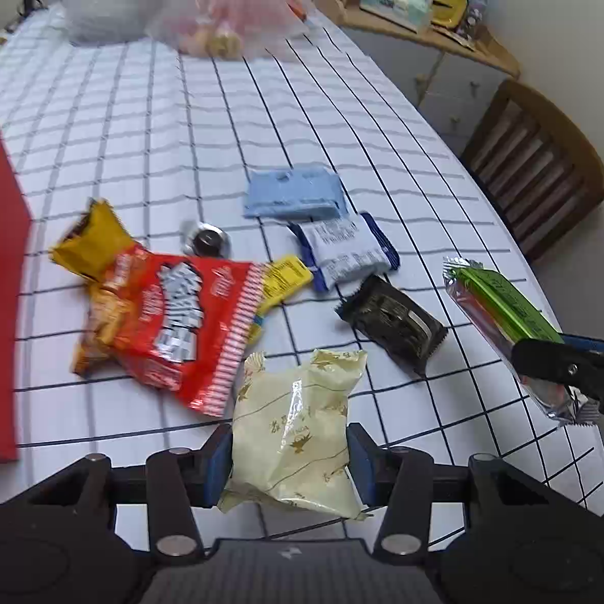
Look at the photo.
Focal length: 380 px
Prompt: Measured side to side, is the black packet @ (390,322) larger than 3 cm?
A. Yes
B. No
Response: A

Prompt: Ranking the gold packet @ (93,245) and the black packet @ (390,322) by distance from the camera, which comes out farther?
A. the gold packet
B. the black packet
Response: B

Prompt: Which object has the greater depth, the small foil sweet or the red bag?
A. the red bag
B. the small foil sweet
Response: B

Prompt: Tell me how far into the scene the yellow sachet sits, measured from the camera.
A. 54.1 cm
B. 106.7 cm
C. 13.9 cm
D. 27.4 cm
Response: D

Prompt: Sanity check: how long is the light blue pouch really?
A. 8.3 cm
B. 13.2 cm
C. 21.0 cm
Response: A

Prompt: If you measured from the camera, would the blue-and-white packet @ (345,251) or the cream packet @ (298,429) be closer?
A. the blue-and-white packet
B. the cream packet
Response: B

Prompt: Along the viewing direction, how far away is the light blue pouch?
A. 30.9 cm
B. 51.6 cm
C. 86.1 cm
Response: A

